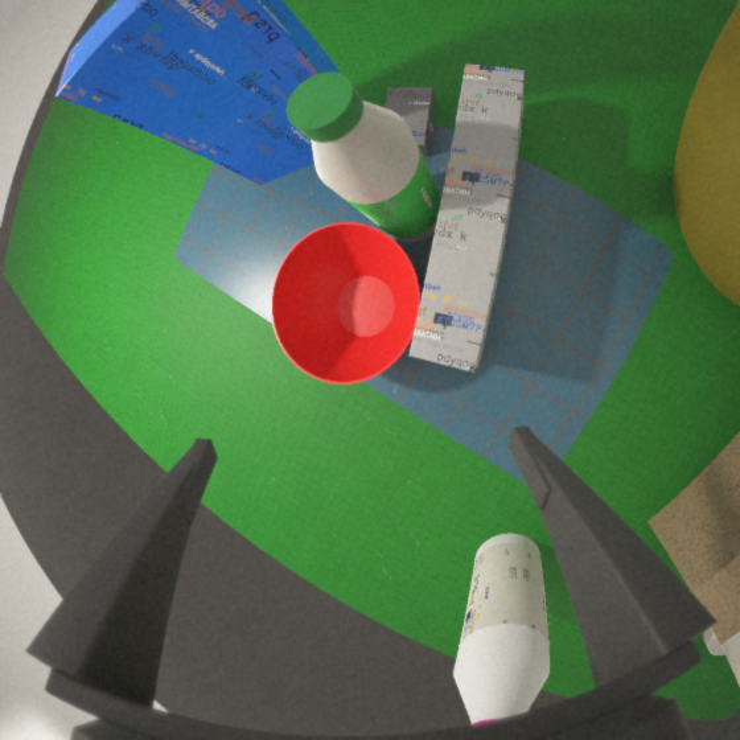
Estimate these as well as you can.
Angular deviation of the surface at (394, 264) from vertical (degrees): 35°
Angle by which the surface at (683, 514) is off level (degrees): 90°
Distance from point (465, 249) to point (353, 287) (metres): 0.120m
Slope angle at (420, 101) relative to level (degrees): 0°
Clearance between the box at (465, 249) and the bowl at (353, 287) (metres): 0.003m
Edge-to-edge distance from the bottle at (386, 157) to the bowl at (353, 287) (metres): 0.004m
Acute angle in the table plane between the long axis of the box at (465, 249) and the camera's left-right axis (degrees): 78°
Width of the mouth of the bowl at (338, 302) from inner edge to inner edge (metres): 0.108m
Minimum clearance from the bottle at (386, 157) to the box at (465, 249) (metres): 0.011m
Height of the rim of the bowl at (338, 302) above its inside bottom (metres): 0.052m
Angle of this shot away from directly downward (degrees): 20°
